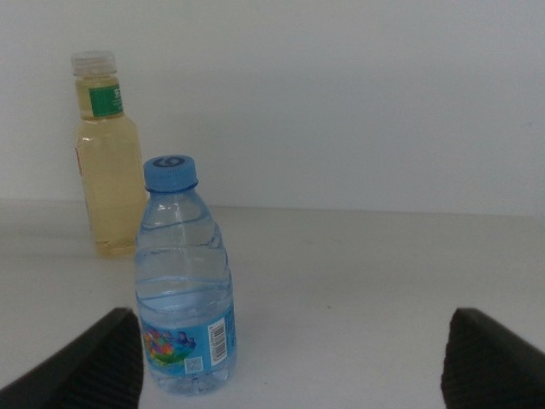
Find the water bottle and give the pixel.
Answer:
(185, 278)

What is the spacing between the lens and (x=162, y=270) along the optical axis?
0.318 meters

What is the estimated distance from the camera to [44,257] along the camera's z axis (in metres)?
0.548

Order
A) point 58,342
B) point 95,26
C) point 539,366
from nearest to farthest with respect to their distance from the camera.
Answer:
point 539,366
point 58,342
point 95,26

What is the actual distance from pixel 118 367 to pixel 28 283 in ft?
1.477

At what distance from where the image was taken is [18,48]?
2.069 ft

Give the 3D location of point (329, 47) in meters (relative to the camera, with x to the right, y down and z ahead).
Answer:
(0.064, -0.175, 0.574)

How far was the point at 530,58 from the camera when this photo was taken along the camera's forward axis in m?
0.550

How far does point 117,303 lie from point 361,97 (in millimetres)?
346

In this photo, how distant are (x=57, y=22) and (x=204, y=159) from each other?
0.774 feet

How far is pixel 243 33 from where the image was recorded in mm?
582

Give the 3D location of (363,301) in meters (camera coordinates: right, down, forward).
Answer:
(0.082, 0.087, 0.461)

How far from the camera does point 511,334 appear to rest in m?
0.102

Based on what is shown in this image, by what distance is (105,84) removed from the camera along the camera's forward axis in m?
0.490

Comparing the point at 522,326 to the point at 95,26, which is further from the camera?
the point at 95,26

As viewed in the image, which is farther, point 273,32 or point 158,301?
point 273,32

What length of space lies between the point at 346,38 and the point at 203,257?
35.0 centimetres

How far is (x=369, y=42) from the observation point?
566mm
